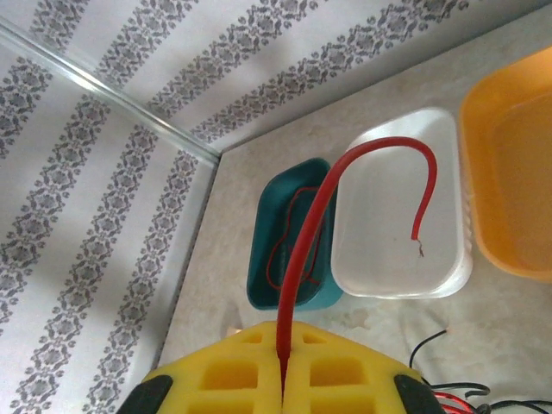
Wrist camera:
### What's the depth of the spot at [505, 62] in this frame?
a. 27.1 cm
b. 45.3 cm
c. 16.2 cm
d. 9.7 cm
b

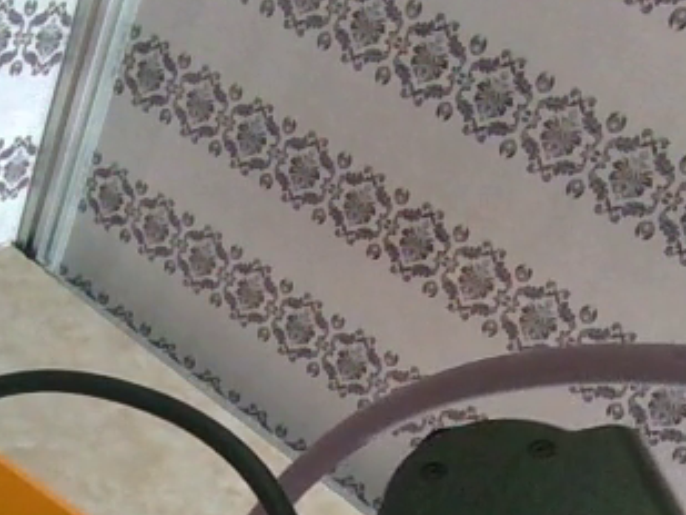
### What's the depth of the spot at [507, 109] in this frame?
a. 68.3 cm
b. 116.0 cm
a

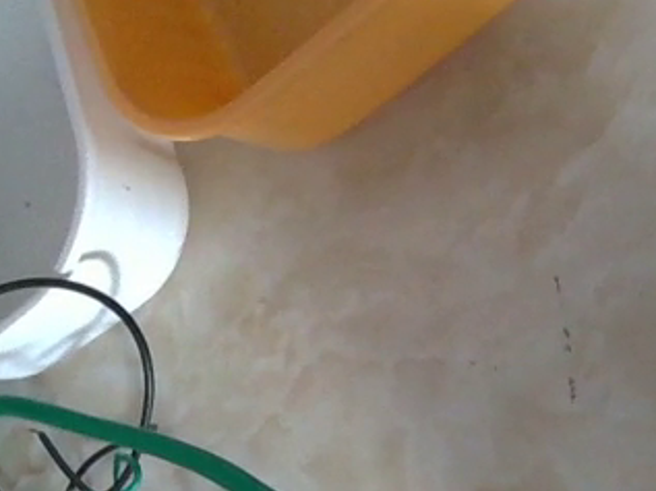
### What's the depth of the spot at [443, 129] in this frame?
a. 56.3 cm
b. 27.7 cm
b

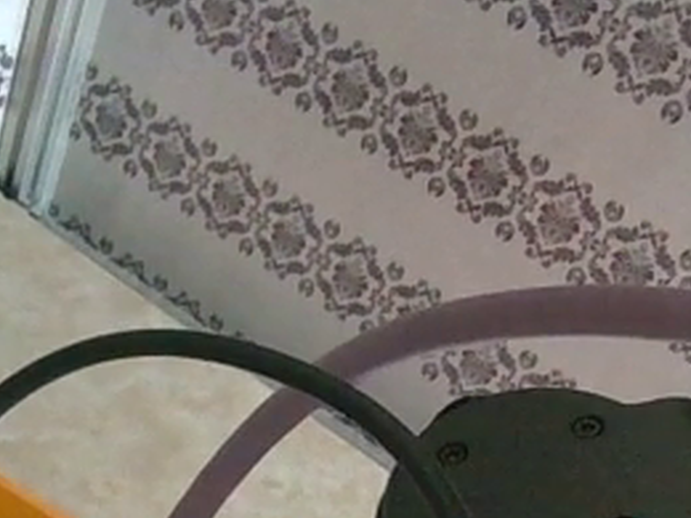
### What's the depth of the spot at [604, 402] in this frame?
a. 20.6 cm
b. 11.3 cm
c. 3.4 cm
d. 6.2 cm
a

